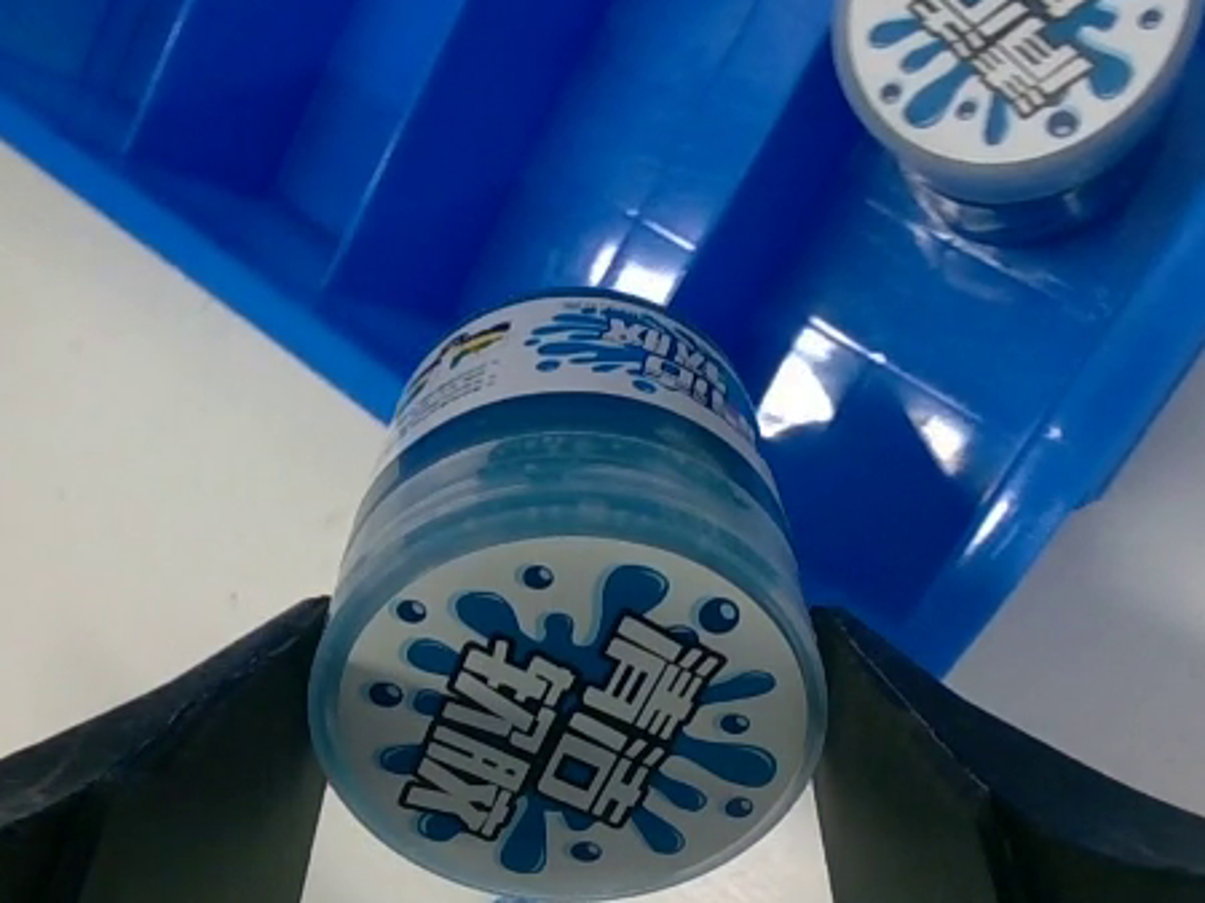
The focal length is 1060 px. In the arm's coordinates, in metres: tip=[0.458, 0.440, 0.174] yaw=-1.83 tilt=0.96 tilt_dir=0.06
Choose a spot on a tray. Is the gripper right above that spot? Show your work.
Tray: at (258, 17)
Where the gripper would land: (571, 628)
Offset right in the picture ≈ -0.150 m
Offset up in the picture ≈ 0.159 m
Picture right, in the arm's axes = (cos(yaw), sin(yaw)) = (cos(-1.83), sin(-1.83)) = (-0.256, -0.967)
Picture up, in the arm's axes = (-sin(yaw), cos(yaw)) = (0.967, -0.256)
Move = offset right * picture right + offset up * picture up = -0.150 * (-0.256, -0.967) + 0.159 * (0.967, -0.256) = (0.192, 0.104) m
Goal = tip + move = (0.458, 0.440) + (0.192, 0.104) = (0.650, 0.544) m
Distance to move = sqrt(0.192^2 + 0.104^2) = 0.218 m
Lined up (within 0.02 m)? 0.218 >= 0.02, so no
